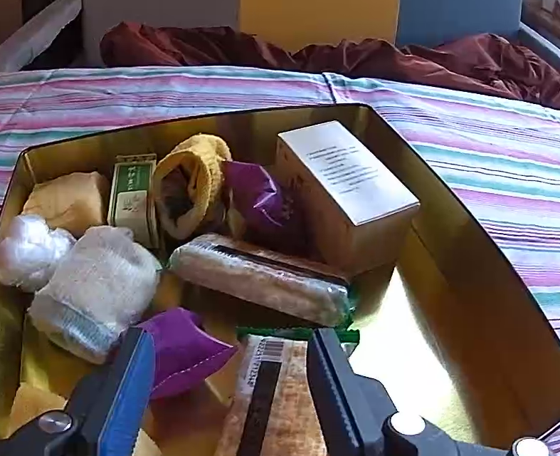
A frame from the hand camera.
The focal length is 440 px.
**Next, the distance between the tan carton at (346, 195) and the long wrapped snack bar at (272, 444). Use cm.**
About 14.5 centimetres.

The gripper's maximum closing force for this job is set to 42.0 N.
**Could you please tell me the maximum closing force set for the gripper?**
42.0 N

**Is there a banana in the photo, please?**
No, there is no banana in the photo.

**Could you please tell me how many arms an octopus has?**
An octopus has eight arms.

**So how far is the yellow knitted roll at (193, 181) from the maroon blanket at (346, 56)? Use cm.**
About 36.1 centimetres.

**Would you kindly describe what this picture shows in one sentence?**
A gripper reaches over a shiny tray holding boxes, wrapped packages, and cloth items, all resting on a striped cloth.

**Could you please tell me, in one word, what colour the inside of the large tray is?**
Gold

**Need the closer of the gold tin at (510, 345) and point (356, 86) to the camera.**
The gold tin at (510, 345).

